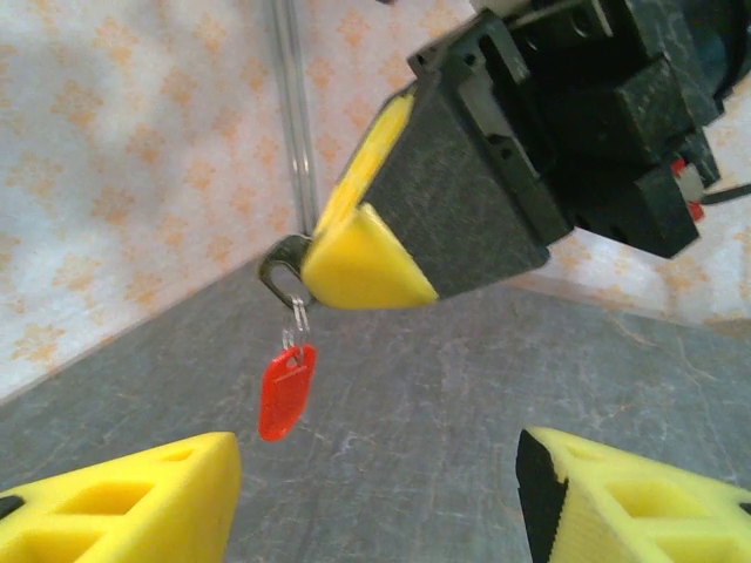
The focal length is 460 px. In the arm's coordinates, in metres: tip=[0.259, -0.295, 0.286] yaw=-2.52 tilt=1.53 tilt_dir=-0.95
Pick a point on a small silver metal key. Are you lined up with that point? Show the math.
Small silver metal key: pixel (282, 268)
Going straight down, the gripper lands: below the image
Error right in the image ≈ -0.028 m
Error up in the image ≈ 0.062 m
Image right, in the arm's axes = (cos(yaw), sin(yaw)) = (cos(-2.52), sin(-2.52)) = (-0.813, -0.582)
Image up, in the arm's axes = (-sin(yaw), cos(yaw)) = (0.582, -0.813)
Move = error right · image right + error up · image up = -0.028 · (-0.813, -0.582) + 0.062 · (0.582, -0.813) = (0.059, -0.034) m
Target = tip + move = (0.259, -0.295) + (0.059, -0.034) = (0.318, -0.329) m
Distance to move = √(0.059² + (-0.034)²) = 0.068 m
Lined up (within 0.02 m)? 0.068 ≥ 0.02, so no
